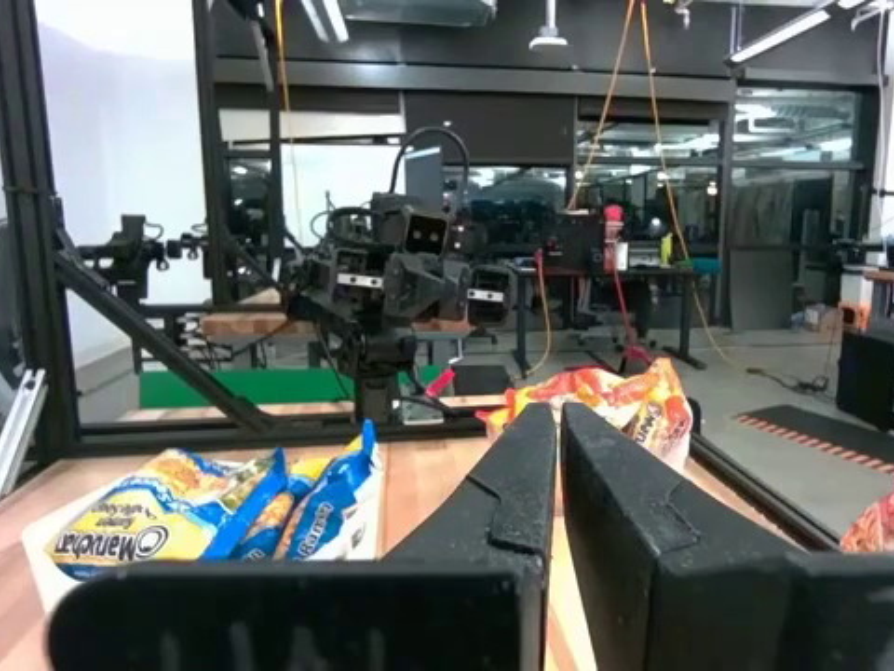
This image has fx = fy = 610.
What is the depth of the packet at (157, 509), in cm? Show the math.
Actual size ≈ 12.2 cm
Edge pixels: (73, 522), (275, 492)
Size in pixels = √((275 − 73)² + (522 − 492)²) = 204 px
Depth = focal length × actual size / size in pixels = 610 × 12.2 / 204 = 36.5 cm
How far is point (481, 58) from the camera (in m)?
4.891
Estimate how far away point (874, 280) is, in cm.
365.1
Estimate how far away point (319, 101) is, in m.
4.869
